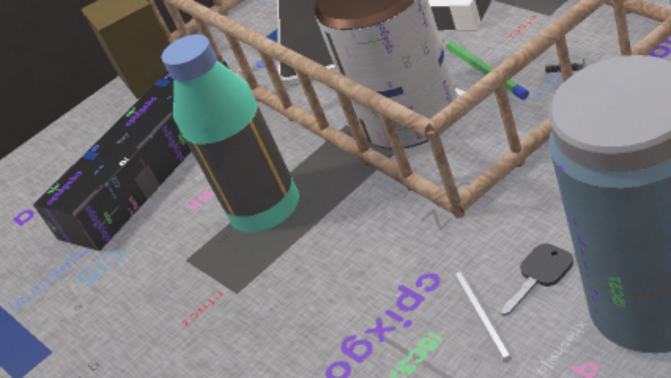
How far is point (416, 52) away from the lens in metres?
0.666

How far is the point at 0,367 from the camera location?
0.682 metres

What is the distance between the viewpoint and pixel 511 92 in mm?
721

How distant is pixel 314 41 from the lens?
0.839m

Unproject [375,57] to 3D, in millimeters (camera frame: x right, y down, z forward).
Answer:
(26, -85, 660)

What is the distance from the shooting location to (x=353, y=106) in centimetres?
70.8

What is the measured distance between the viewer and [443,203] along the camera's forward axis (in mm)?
645

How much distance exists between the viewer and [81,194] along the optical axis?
0.730m

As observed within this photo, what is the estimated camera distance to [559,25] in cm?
63.3

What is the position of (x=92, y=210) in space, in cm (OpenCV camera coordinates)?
(-16.5, 1.4, 72.5)

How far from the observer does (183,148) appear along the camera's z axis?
0.784 m
